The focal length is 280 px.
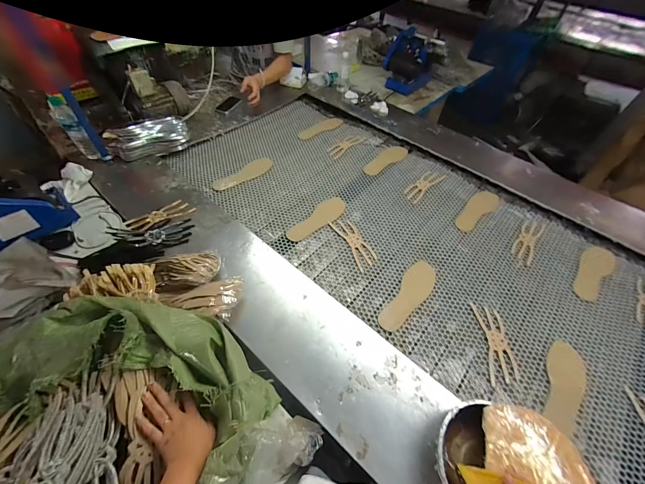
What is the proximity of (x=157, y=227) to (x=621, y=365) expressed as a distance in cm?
133.0

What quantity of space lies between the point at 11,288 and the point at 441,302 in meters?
1.05

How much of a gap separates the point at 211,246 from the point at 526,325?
93.7 cm

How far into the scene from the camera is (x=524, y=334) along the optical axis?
748 millimetres

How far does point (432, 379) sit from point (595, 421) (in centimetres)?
37.5

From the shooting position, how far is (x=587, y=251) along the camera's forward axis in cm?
92.7

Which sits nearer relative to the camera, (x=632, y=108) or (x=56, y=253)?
(x=56, y=253)

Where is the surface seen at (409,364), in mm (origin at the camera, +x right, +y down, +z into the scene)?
(209, 293, 662)

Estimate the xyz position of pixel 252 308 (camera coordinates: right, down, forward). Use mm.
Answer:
(-183, 175, 726)

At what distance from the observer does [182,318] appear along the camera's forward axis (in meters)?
0.59

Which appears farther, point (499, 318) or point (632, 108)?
point (632, 108)

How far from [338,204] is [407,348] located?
535 millimetres

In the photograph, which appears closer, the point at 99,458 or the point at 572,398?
the point at 99,458

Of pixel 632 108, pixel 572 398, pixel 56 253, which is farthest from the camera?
pixel 632 108

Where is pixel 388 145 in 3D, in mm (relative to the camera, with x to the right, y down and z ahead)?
(302, -438, 1256)

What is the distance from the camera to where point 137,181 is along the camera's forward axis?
1003 mm

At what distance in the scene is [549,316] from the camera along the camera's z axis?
2.575 feet

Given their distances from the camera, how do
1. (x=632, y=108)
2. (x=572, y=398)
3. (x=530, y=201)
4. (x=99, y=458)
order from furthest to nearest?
(x=632, y=108), (x=530, y=201), (x=572, y=398), (x=99, y=458)

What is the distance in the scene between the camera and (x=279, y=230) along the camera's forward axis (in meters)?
0.93

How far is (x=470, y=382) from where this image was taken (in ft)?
2.20

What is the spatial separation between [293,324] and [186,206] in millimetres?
552

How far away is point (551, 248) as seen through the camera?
0.93 meters

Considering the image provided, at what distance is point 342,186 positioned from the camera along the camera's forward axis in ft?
3.56
